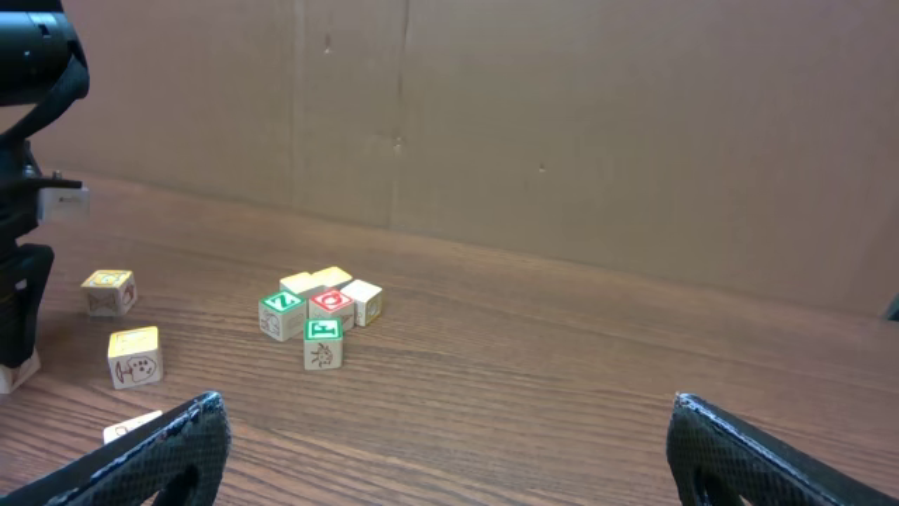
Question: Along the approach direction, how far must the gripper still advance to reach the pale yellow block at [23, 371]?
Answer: 18.5 centimeters

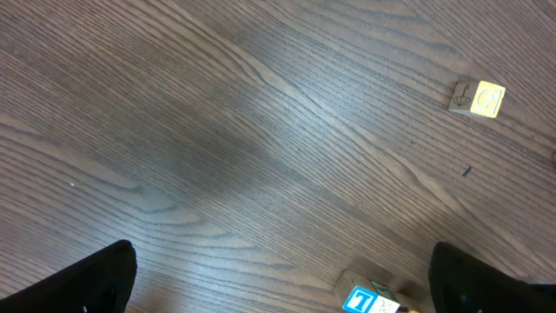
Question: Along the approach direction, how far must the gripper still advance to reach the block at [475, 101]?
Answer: 19.4 centimeters

